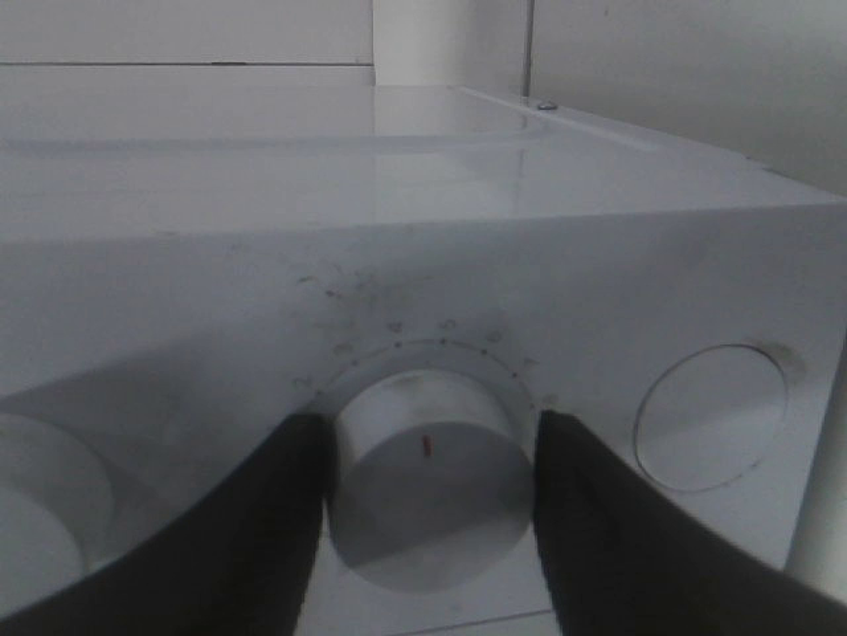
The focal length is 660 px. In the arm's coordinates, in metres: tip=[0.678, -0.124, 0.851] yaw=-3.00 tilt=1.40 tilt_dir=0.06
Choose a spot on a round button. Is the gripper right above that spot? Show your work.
Round button: at (708, 418)
Spot straight below the gripper: (424, 463)
Gap right in the image ≈ -0.008 m (as if seen from straight overhead; perspective puts the point's pixel right of the landing spot)
Gap up in the image ≈ 0.000 m
Image right, in the arm's axes = (cos(yaw), sin(yaw)) = (cos(-3.00), sin(-3.00)) = (-0.990, -0.141)
Image up, in the arm's axes = (-sin(yaw), cos(yaw)) = (0.141, -0.990)
Move = gap right × image right + gap up × image up = -0.008 × (-0.990, -0.141) + 0.000 × (0.141, -0.990) = (0.008, 0.001) m
Goal = tip + move = (0.678, -0.124) + (0.008, 0.001) = (0.686, -0.123) m
Length of the move = √(0.008² + 0.001²) = 0.008 m
Lined up (within 0.02 m)? 0.008 < 0.02, so yes
